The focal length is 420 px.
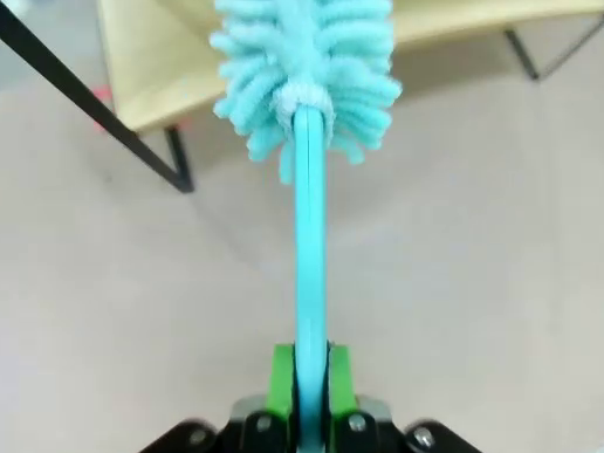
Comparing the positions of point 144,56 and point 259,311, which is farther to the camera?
point 259,311

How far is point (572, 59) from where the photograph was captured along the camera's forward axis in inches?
16.84

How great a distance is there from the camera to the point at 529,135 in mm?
412

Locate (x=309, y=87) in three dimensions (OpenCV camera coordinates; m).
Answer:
(0.002, -0.045, 0.133)

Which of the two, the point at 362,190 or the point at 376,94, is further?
the point at 362,190

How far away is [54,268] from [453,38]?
423 mm

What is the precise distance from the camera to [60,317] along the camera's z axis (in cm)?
38.5

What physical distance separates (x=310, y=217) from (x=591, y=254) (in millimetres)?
412

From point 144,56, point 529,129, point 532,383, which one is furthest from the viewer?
point 529,129

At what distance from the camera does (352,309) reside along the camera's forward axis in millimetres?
387

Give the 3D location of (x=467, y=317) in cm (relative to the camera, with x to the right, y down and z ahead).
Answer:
(16.1, 8.7, 38.5)

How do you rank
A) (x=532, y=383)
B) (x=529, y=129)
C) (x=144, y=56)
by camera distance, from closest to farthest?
(x=144, y=56) → (x=532, y=383) → (x=529, y=129)

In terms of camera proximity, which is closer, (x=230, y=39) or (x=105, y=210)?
(x=230, y=39)

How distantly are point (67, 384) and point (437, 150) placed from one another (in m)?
0.451

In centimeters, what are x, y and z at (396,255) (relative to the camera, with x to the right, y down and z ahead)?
(8.9, 2.7, 39.4)

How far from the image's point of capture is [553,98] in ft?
1.374

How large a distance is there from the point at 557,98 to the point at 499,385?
32.9cm

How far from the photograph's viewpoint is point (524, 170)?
40.6 cm

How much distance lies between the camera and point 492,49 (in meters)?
0.427

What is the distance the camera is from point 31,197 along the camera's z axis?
405 mm

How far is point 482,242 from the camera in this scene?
0.396 metres

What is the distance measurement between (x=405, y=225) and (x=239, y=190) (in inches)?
6.39

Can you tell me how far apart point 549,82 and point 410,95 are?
0.594 feet
